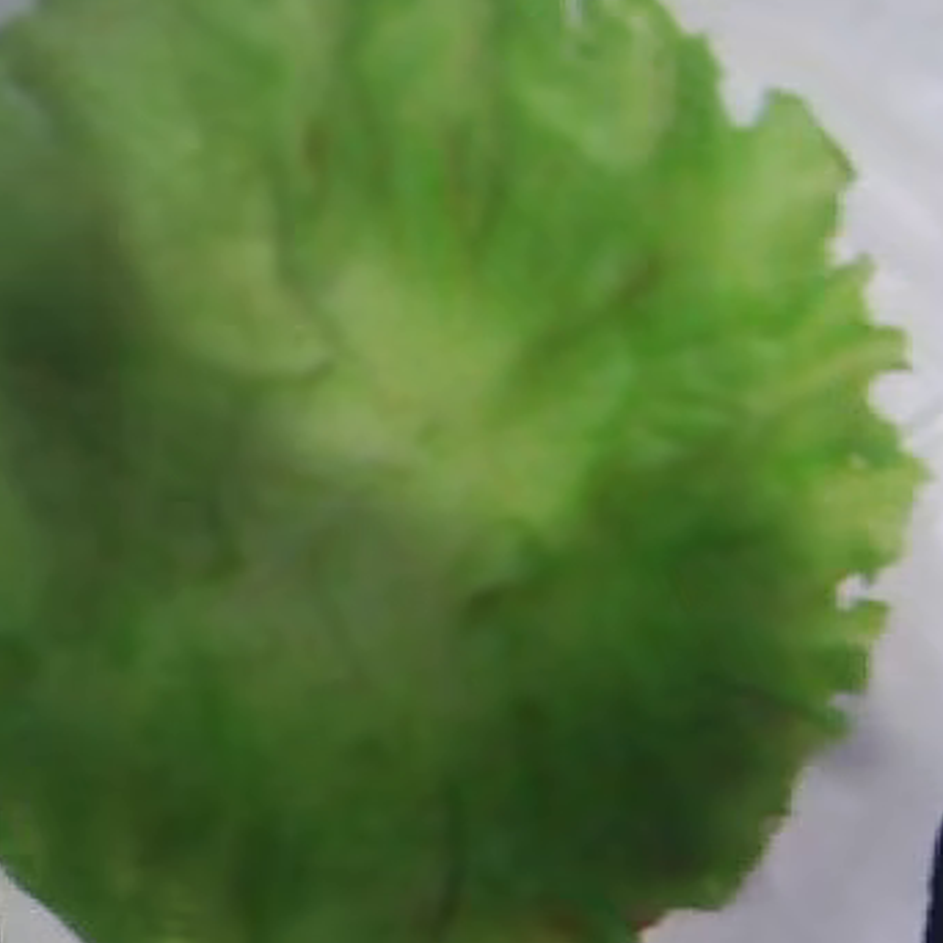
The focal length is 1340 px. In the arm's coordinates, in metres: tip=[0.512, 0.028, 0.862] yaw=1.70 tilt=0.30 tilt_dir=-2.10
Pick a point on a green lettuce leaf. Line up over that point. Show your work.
Green lettuce leaf: at (381, 470)
Spot straight below the gripper: (519, 792)
Gap right in the picture ≈ -0.016 m
Gap up in the picture ≈ 0.033 m
Picture right, in the arm's axes = (cos(yaw), sin(yaw)) = (cos(1.70), sin(1.70)) = (-0.129, 0.992)
Picture up, in the arm's axes = (-sin(yaw), cos(yaw)) = (-0.992, -0.129)
Move = gap right × picture right + gap up × picture up = -0.016 × (-0.129, 0.992) + 0.033 × (-0.992, -0.129) = (-0.031, -0.020) m
Goal = tip + move = (0.512, 0.028) + (-0.031, -0.020) = (0.481, 0.008) m
Distance to move = √((-0.031)² + (-0.020)²) = 0.037 m
Lined up before moving (within 0.02 m)? 0.037 ≥ 0.02, so no
